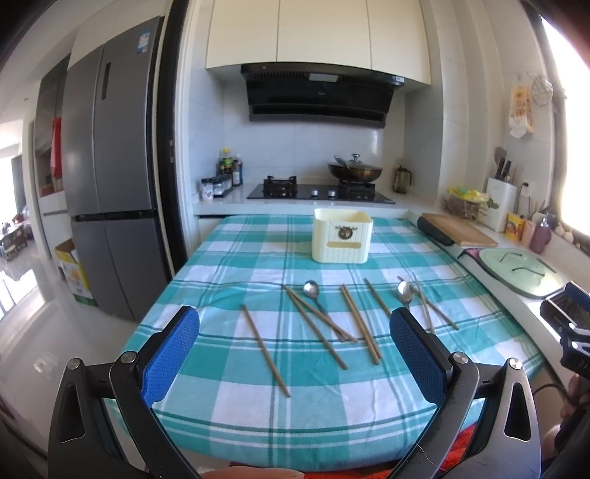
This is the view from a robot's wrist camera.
For this photo, is the chopstick at (246, 313) or the cream utensil box at (341, 237) closer to the camera?
chopstick
Looking at the picture, what's the actual width of the cream utensil box at (341, 237), in cm?
15.7
Estimate how far from the lens the checked cloth is. Measure in cm.
24.0
